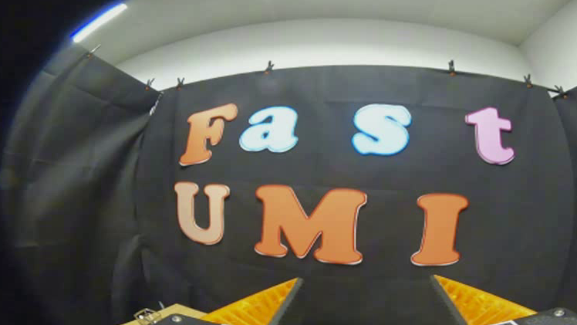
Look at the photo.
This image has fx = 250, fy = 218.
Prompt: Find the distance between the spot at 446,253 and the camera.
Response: 58.7 centimetres

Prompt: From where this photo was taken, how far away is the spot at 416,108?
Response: 69.5 centimetres

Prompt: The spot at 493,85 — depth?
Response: 63.8 centimetres

